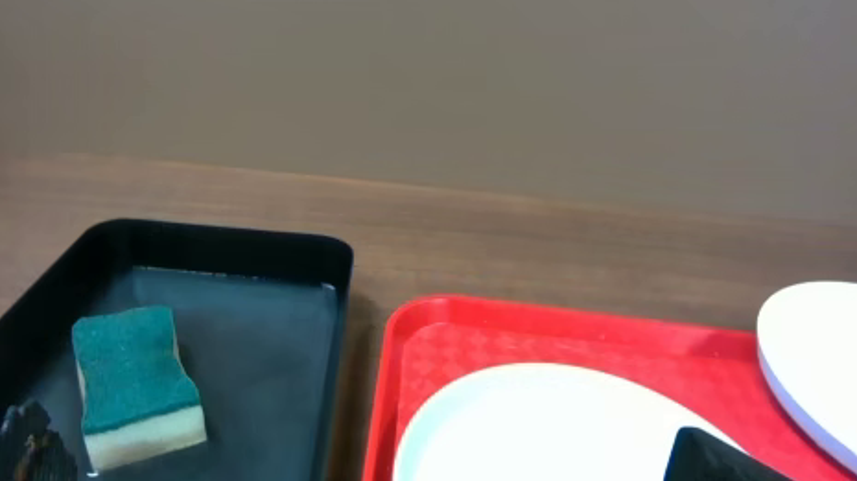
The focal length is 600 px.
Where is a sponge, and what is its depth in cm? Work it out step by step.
Position in the image: (140, 397)
Endpoints: (83, 396), (186, 376)
Size in the image = sqrt((186 - 83)^2 + (396 - 376)^2) = 105 px
True size: about 4.9 cm
Distance from the camera = focal length * true size / size in the image = 600 * 4.9 / 105 = 28.0 cm
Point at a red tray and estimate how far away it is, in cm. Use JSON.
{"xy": [452, 334], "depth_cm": 39.9}
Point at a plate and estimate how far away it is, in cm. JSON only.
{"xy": [535, 450], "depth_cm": 31.5}
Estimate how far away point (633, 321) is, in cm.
40.3
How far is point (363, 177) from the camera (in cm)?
61.9
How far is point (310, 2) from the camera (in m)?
0.54
